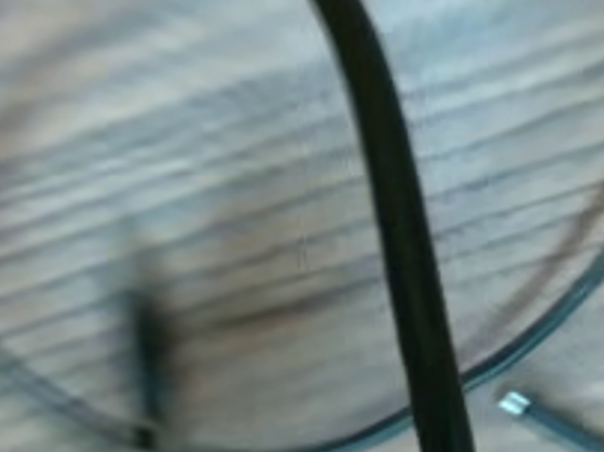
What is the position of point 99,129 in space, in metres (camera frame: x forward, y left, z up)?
(0.256, 0.048, 0.023)

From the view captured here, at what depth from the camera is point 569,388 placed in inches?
10.08

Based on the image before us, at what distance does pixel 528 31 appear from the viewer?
0.829 ft

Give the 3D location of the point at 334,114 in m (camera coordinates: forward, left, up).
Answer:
(0.255, -0.009, 0.028)

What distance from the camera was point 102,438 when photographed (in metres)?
0.259

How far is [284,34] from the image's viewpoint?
25.4cm

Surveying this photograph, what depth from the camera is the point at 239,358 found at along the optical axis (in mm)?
258

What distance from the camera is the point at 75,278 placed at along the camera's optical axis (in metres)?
0.258

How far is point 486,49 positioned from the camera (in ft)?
0.830

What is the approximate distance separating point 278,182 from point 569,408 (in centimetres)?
9.9

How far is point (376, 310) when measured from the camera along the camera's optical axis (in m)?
0.256

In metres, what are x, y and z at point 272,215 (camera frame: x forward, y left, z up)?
(0.256, 0.006, 0.002)

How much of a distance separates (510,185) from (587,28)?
4.6 centimetres

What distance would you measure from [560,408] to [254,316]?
3.41 inches

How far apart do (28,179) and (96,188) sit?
0.016 m

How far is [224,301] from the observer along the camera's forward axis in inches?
10.12

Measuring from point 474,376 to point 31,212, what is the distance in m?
0.119

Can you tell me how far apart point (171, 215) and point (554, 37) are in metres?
0.109
